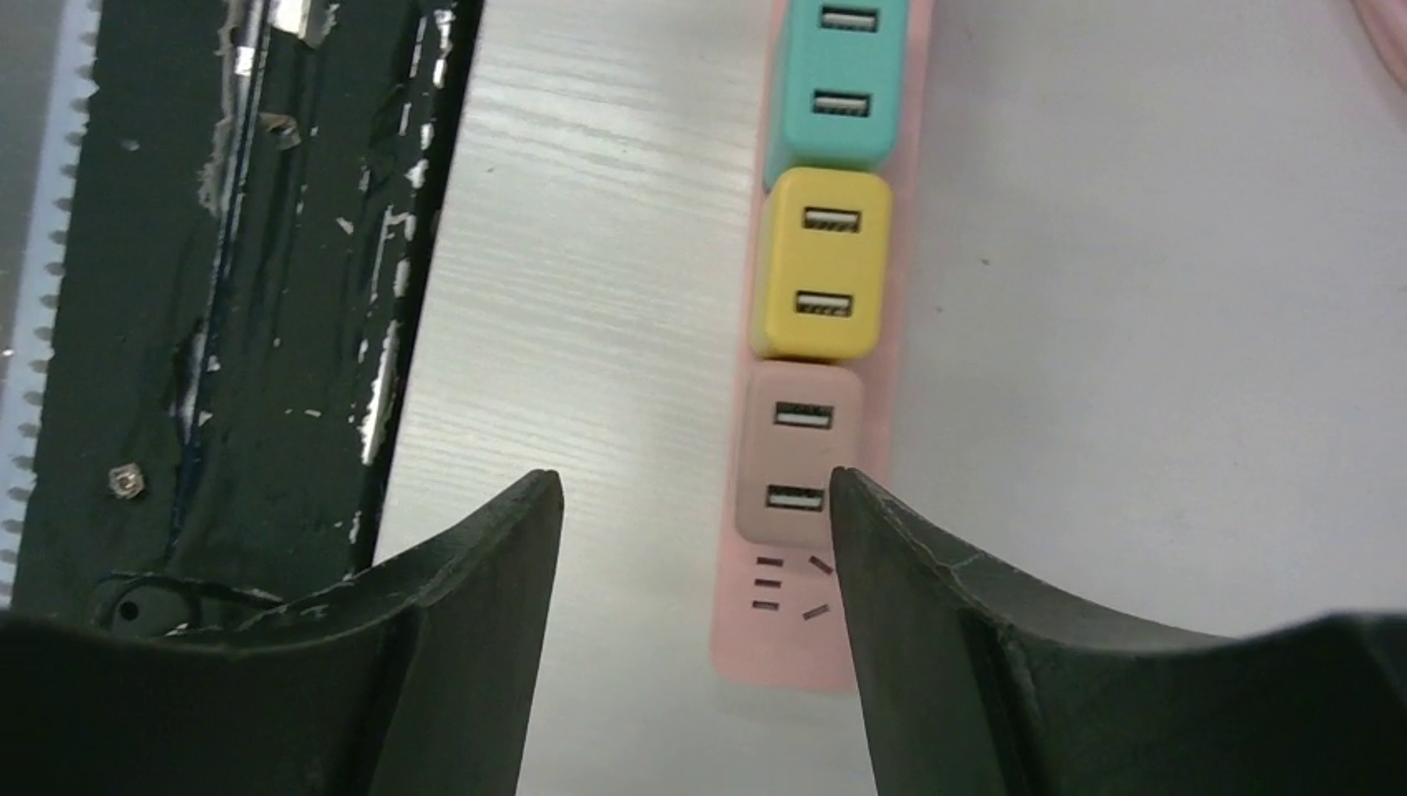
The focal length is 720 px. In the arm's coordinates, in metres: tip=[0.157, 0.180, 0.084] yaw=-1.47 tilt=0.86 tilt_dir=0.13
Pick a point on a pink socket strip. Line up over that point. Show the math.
Pink socket strip: pixel (778, 614)
Where the gripper would land: (703, 446)
Offset right in the image ≈ 0.022 m
Offset up in the image ≈ -0.044 m
Image right, in the arm's axes = (cos(yaw), sin(yaw)) = (cos(-1.47), sin(-1.47)) = (0.101, -0.995)
Image up, in the arm's axes = (-sin(yaw), cos(yaw)) = (0.995, 0.101)
Move = offset right × image right + offset up × image up = 0.022 × (0.101, -0.995) + (-0.044) × (0.995, 0.101) = (-0.042, -0.026) m
New position = tip + move = (0.157, 0.180) + (-0.042, -0.026) = (0.115, 0.154) m
Distance to move = √((-0.042)² + (-0.026)²) = 0.049 m
Lined up to begin with (within 0.02 m)? 0.049 ≥ 0.02, so no
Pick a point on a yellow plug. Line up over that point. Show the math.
Yellow plug: pixel (823, 232)
Where the gripper would land: (703, 446)
Offset right in the image ≈ 0.027 m
Offset up in the image ≈ 0.052 m
Image right, in the arm's axes = (cos(yaw), sin(yaw)) = (cos(-1.47), sin(-1.47)) = (0.101, -0.995)
Image up, in the arm's axes = (-sin(yaw), cos(yaw)) = (0.995, 0.101)
Move = offset right × image right + offset up × image up = 0.027 × (0.101, -0.995) + 0.052 × (0.995, 0.101) = (0.054, -0.022) m
New position = tip + move = (0.157, 0.180) + (0.054, -0.022) = (0.211, 0.158) m
Distance to move = √(0.054² + (-0.022)²) = 0.058 m
Lined up to begin with (within 0.02 m)? 0.058 ≥ 0.02, so no
